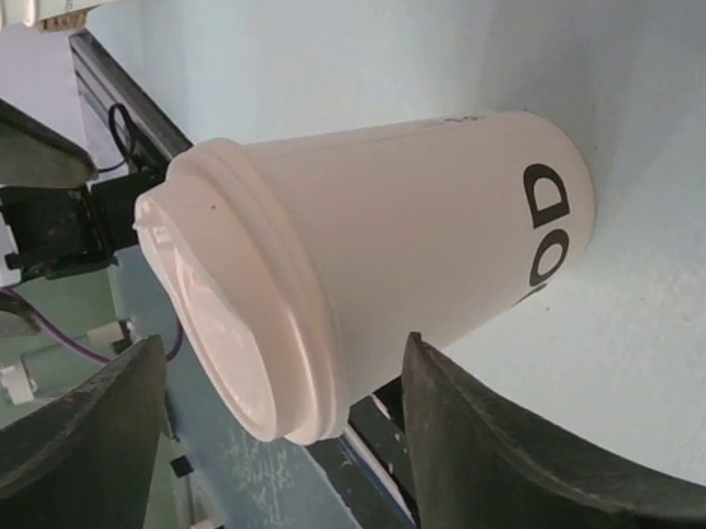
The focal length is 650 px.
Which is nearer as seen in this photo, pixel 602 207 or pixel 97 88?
pixel 602 207

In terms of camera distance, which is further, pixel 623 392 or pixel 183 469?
pixel 183 469

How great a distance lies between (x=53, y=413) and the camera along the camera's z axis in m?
0.09

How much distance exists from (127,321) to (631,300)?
2.808 feet

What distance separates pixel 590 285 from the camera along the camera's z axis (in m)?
0.23

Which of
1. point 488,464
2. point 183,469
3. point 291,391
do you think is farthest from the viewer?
point 183,469

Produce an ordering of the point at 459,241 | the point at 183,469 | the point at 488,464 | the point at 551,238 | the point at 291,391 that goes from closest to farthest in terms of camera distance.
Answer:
the point at 488,464 → the point at 291,391 → the point at 459,241 → the point at 551,238 → the point at 183,469

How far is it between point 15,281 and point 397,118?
1.145 ft

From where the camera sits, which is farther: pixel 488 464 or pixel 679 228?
pixel 679 228

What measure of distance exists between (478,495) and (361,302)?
7.1 centimetres

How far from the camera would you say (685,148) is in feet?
0.61

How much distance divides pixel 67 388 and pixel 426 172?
840 mm

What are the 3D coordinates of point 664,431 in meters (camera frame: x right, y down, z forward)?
(0.100, 0.055, 0.220)

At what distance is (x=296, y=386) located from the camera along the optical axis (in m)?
0.16

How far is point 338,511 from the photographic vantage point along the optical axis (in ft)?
1.54

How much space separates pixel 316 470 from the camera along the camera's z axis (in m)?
0.48

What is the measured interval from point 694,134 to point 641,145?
0.051 feet

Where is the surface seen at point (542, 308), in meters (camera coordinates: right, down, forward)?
(0.069, 0.016, 0.249)

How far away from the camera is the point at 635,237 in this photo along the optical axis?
20.7 cm

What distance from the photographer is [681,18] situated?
0.577 ft

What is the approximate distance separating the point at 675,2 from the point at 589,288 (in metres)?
0.09

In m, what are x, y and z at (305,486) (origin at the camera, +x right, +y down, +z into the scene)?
(-0.039, 0.177, 0.515)

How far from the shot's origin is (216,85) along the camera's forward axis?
436 mm
